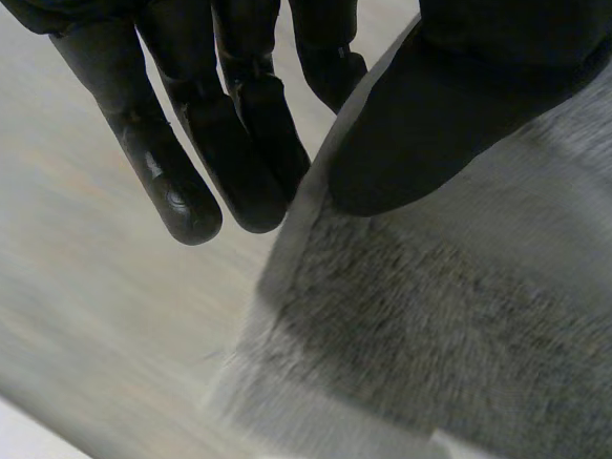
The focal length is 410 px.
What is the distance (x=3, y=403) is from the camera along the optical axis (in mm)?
496

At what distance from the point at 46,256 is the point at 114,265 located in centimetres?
8.1

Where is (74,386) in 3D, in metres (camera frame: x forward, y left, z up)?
(0.523, 0.300, -0.203)

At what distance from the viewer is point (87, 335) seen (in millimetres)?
524

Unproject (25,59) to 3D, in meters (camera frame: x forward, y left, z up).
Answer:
(0.495, 0.338, 0.205)

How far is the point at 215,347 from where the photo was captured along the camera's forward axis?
55.1cm

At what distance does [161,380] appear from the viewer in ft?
1.78

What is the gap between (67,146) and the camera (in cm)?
50.8

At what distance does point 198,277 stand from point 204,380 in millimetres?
141

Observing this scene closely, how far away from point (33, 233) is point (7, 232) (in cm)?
2.8

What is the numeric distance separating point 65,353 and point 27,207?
0.19 m

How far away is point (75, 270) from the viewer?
51.7 centimetres

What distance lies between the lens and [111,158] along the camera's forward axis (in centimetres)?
51.7

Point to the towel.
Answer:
(472,329)

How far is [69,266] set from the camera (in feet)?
1.69
